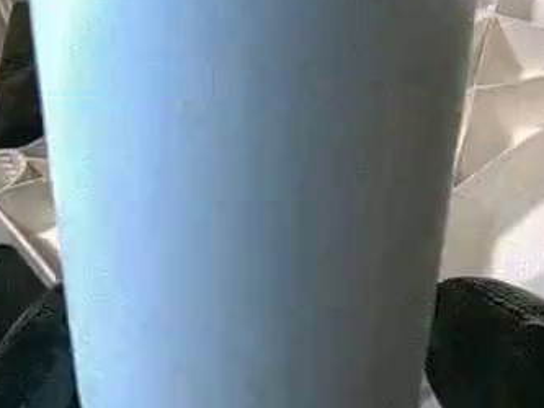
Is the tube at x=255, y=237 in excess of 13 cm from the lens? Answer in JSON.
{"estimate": false}

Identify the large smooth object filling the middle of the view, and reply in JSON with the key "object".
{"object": "bluish-grey cylinder"}

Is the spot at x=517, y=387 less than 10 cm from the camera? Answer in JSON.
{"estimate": true}

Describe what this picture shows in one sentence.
A close-up of a large, smooth blue-grey cylindrical object, with dark rounded shapes at the lower edges and a pale, creased or faceted surface behind it.

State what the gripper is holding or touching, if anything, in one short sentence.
The gripper seems to have a large blue-grey cylinder between its dark fingers, though contact isn't clearly visible.

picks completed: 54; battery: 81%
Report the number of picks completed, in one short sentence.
54 picks have been completed.

